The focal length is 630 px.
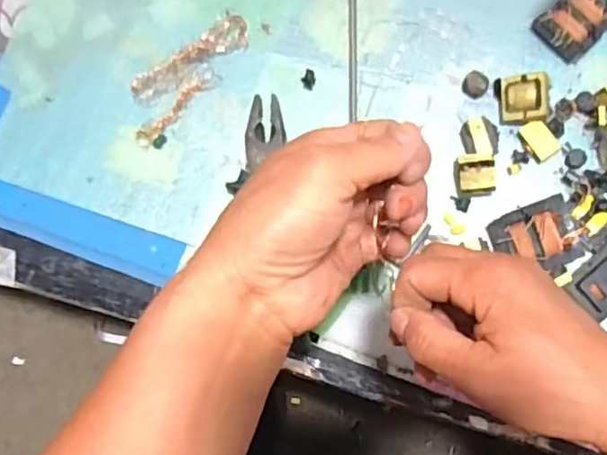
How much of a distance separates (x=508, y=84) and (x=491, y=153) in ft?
0.189

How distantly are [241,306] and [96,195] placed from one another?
0.299 meters

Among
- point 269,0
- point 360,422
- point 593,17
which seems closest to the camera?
point 593,17

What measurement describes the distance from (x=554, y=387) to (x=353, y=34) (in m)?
0.362

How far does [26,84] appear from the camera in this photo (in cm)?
55.0

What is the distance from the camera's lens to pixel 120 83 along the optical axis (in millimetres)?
540

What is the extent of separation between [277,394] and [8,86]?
0.428 meters

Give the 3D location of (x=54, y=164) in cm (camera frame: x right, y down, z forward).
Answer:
(-19.2, -4.8, 53.1)

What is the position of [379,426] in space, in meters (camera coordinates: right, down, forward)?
(0.091, 0.237, 0.726)

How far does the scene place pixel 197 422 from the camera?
0.256 meters

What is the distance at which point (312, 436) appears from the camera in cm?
73.4

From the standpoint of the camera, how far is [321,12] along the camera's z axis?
1.752 feet

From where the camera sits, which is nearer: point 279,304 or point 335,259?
point 279,304

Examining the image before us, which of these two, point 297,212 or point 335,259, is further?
point 335,259

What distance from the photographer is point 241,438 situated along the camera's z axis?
0.274 metres

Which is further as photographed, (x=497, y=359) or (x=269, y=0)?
(x=269, y=0)

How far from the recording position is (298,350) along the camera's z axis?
495mm

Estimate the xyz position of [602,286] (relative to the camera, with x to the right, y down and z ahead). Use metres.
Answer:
(0.222, 0.044, 0.436)

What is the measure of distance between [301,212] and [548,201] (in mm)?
273

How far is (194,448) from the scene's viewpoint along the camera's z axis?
0.256 m

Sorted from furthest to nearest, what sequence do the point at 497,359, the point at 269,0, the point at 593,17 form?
1. the point at 269,0
2. the point at 593,17
3. the point at 497,359

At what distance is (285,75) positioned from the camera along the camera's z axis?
0.526 m

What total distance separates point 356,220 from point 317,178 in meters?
0.064
